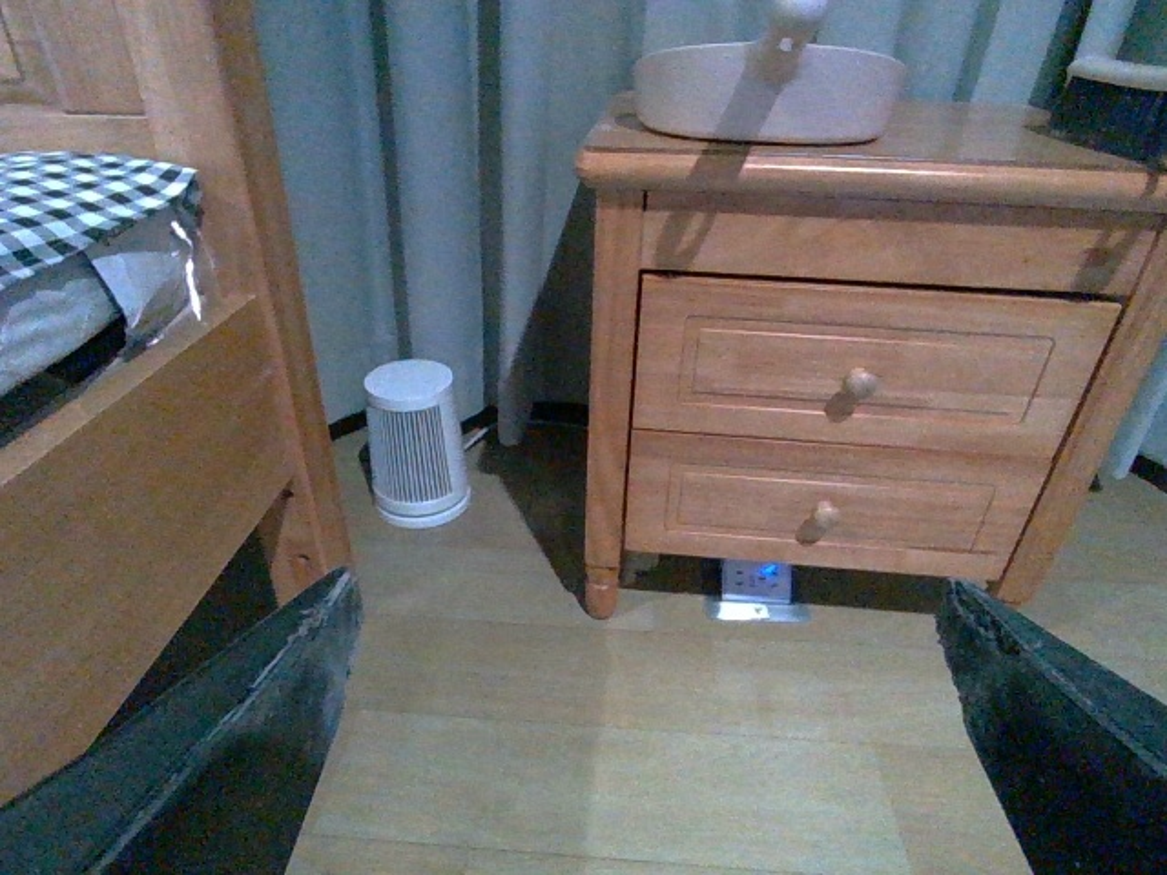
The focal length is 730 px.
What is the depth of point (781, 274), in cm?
58.6
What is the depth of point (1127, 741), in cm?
7.0
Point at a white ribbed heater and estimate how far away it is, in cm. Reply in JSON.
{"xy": [414, 432], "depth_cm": 87.0}
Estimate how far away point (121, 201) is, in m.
0.433
